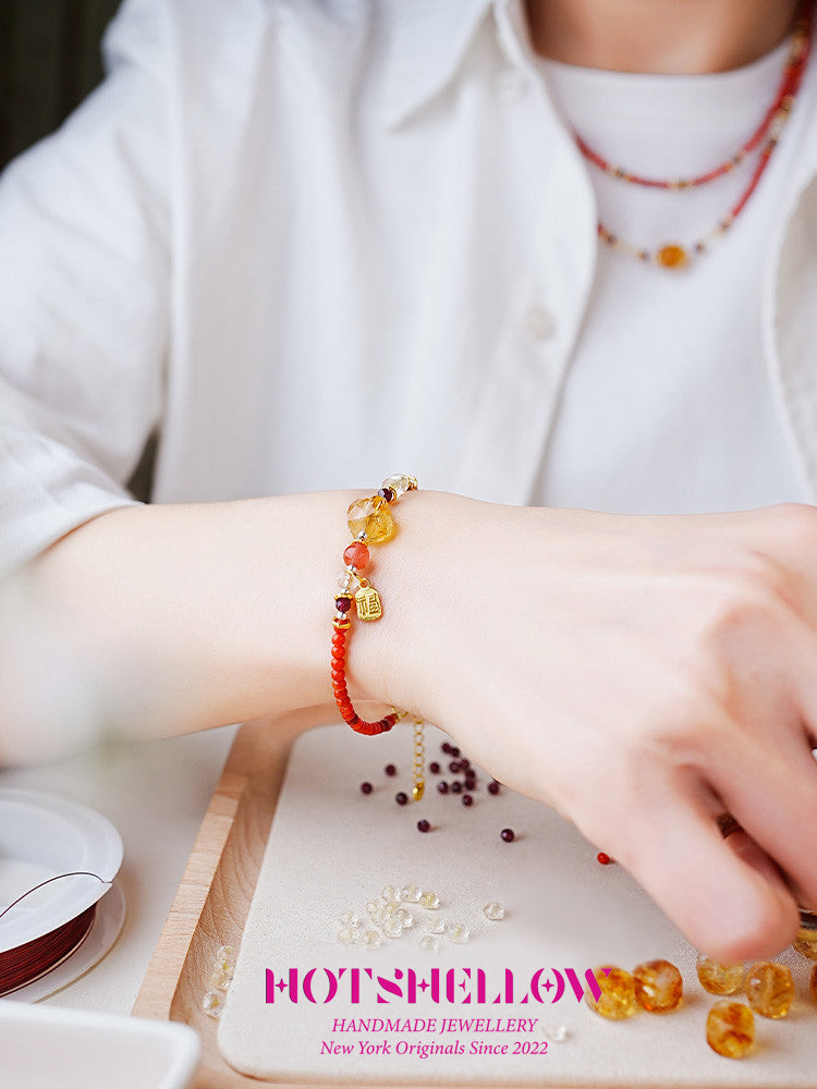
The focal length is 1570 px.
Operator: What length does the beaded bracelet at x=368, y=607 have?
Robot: roughly 7.6 centimeters
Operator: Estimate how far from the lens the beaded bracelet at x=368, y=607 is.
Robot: roughly 38.6 centimeters
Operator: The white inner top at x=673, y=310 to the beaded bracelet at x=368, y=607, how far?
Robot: roughly 23.0 centimeters
